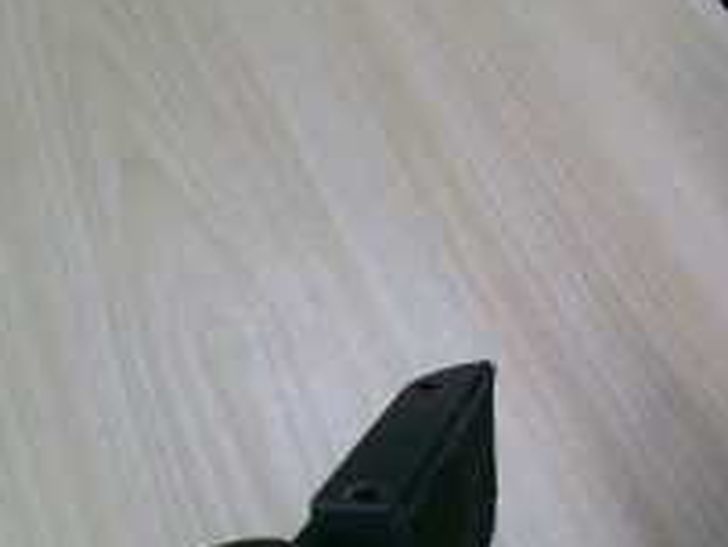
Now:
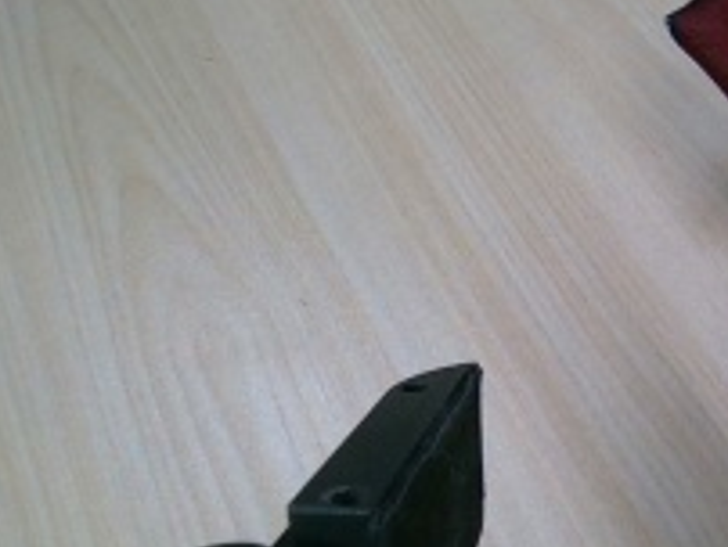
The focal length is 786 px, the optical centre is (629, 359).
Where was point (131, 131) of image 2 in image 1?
[133, 107]
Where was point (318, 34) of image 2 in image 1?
[330, 0]
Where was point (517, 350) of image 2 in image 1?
[543, 353]
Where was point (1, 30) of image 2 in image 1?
out of view
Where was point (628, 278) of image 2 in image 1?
[666, 274]
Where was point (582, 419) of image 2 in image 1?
[613, 430]
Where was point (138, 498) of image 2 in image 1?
[140, 506]
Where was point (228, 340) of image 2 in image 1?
[234, 336]
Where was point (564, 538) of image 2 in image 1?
out of view
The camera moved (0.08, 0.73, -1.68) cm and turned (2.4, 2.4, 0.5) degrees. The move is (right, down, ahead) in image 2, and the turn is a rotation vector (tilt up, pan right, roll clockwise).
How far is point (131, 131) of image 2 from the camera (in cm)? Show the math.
In image 1: (133, 107)
Lens distortion: small
Corrected for the turn = (133, 107) rotated by (-2.4, -2.4, -0.5) degrees = (90, 141)
Disparity in x = 90 - 131 = -41 px
Pixels from centre = 90 - 629 = -539 px
Depth = (focal length · move right - pixels from centre · move ahead) / disparity = (786 · 0.08 - (-539) · (-1.68)) / (-41) = (62.88 - 905.52) / (-41) = -842.64 / (-41) = 20.6 cm
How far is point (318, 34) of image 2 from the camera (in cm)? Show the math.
In image 1: (330, 0)
Lens distortion: small
Corrected for the turn = (330, 0) rotated by (-2.4, -2.4, -0.5) degrees = (294, 36)
Disparity in x = 294 - 318 = -24 px
Pixels from centre = 294 - 629 = -335 px
Depth = (focal length · move right - pixels from centre · move ahead) / disparity = (786 · 0.08 - (-335) · (-1.68)) / (-24) = (62.88 - 562.8) / (-24) = -499.92 / (-24) = 20.8 cm
